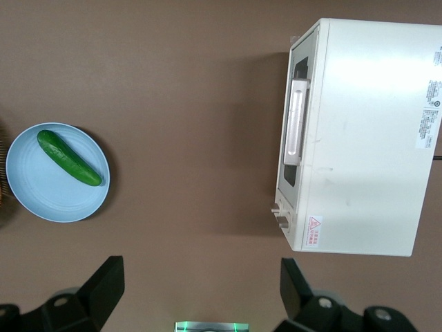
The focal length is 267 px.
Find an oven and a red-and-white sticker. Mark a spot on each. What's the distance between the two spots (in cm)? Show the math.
Oven: pixel (366, 138), depth ≈ 40.1 cm
Red-and-white sticker: pixel (313, 232), depth ≈ 43.1 cm
Gap across the image ≈ 16.7 cm
Depth gap = 43.1 − 40.1 = 3.0 cm
Total distance = √(gap across the image² + depth gap²) = √(16.7² + 3.0²) = 17.0 cm
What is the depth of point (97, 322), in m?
0.108
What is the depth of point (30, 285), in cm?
66.1
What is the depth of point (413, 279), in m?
0.687
